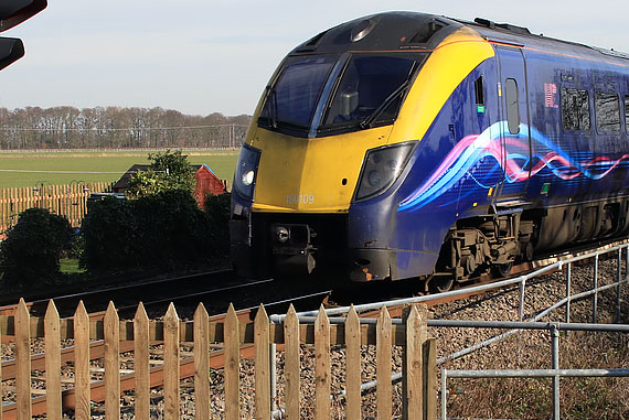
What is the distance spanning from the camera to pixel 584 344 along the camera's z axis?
33.6 ft

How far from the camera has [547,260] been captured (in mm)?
17427

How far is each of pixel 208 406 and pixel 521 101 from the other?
31.7 feet

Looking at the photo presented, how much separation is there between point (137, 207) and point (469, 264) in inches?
387

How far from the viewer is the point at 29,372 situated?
5538 millimetres

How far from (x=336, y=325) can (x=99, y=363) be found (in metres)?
6.21

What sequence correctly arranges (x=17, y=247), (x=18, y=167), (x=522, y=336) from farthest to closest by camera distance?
(x=18, y=167) > (x=17, y=247) > (x=522, y=336)

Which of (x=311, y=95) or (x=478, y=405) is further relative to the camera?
(x=311, y=95)

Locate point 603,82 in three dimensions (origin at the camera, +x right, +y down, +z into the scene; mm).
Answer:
(4282, -1893, 16981)

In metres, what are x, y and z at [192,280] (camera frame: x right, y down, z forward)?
(-1.92, 1.12, 18.11)

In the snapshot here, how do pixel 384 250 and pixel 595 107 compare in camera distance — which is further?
pixel 595 107

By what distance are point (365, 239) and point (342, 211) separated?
0.42m

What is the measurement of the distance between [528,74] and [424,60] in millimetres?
2448

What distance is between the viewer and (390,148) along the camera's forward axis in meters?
12.1

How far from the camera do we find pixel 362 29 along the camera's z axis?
13.5 metres

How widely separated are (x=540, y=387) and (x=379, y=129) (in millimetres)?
4878

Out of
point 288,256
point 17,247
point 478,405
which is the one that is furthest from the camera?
point 17,247

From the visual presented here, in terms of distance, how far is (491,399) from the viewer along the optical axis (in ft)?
24.9

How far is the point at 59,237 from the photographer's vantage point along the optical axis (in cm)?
2002

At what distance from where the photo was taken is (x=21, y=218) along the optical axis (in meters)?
20.2

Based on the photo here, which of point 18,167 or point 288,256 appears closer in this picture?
point 288,256

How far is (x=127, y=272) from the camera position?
69.5 ft

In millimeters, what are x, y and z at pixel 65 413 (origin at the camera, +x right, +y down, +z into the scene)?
(-1932, 1587, 8851)
